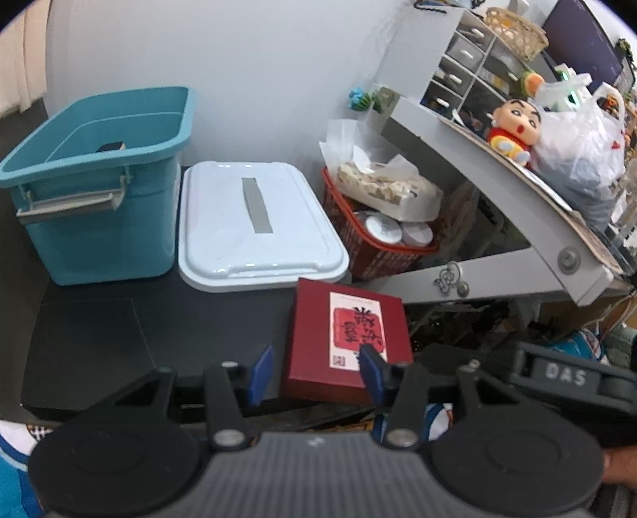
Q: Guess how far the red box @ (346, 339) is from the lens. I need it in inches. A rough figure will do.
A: 10 inches
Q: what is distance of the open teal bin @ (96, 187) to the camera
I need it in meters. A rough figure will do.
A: 0.18 meters
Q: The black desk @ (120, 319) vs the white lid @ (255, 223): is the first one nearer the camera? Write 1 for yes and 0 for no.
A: 1
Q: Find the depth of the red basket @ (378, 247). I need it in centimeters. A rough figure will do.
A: 36 centimeters
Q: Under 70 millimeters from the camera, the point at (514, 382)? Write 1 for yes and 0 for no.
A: 0
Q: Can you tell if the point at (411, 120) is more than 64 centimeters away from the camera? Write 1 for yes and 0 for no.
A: 0
